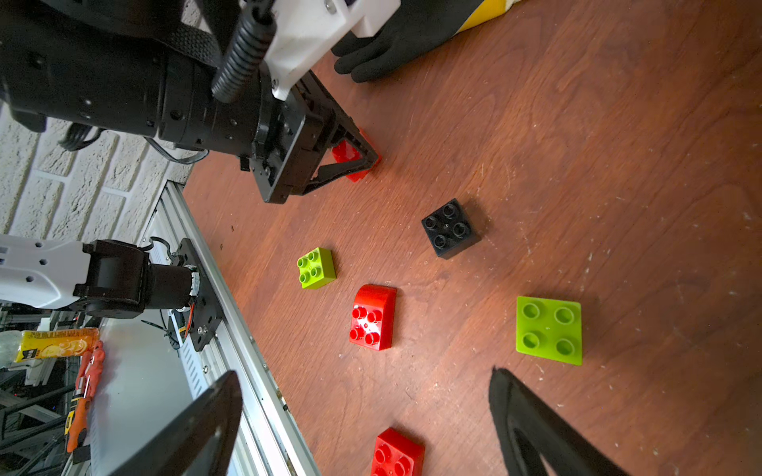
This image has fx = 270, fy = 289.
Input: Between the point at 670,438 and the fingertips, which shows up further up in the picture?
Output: the fingertips
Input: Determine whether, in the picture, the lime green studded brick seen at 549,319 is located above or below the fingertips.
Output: above
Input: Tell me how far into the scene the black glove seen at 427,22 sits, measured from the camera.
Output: 0.24 m
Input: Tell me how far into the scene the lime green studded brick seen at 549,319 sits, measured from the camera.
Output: 0.15 m
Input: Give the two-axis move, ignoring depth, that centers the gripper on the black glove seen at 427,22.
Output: right 0.05 m / up 0.14 m
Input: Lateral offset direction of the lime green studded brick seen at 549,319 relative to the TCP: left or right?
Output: right
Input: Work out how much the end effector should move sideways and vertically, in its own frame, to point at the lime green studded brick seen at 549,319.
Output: right 0.10 m / down 0.02 m
